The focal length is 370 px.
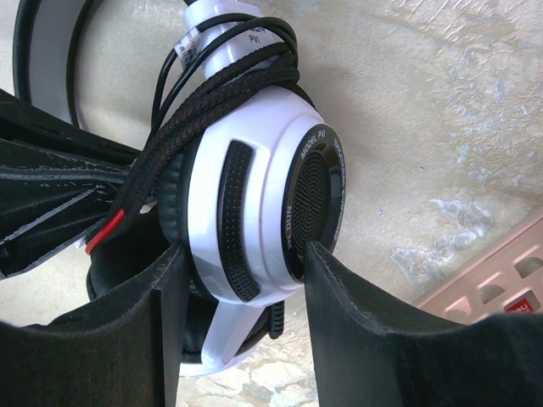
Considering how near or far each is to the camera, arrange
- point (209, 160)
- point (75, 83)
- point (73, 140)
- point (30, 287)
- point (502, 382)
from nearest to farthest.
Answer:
1. point (502, 382)
2. point (209, 160)
3. point (73, 140)
4. point (75, 83)
5. point (30, 287)

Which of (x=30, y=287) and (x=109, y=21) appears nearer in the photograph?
(x=109, y=21)

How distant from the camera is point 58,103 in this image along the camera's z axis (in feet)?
0.746

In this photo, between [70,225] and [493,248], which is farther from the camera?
[493,248]

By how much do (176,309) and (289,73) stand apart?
0.309 feet

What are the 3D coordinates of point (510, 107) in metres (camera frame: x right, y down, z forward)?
(0.110, -0.044, 0.175)

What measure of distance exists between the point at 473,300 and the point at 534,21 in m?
0.128

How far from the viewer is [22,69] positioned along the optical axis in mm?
199

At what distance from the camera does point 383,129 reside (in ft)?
0.633

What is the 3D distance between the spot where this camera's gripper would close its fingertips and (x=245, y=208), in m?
0.027

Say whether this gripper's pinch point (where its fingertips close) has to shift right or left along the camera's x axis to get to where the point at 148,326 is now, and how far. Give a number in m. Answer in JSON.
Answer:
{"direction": "left", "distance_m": 0.017}

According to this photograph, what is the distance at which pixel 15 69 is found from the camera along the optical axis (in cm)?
19.8

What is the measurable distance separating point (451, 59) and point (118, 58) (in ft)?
0.591

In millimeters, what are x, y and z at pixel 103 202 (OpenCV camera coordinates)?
(-76, -1, 161)

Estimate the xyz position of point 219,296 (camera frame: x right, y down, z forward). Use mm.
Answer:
(-20, 36, 141)

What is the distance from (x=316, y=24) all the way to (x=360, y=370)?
0.539ft

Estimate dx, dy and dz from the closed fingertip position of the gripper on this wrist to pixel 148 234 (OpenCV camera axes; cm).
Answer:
(-4.5, -0.4, 1.2)

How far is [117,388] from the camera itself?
6.3 cm

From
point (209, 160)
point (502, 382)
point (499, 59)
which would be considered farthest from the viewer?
point (499, 59)

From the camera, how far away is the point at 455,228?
0.663 feet

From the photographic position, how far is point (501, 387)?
3.7 centimetres

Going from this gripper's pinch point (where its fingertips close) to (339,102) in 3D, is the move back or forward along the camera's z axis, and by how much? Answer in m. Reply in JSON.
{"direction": "forward", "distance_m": 0.044}

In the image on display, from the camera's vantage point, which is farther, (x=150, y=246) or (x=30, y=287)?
(x=30, y=287)

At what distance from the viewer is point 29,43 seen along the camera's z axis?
194 millimetres

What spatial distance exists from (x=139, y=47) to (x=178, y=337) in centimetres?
17.0

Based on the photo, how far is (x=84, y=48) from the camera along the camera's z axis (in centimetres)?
21.8

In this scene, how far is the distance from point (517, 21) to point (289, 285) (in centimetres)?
14.8
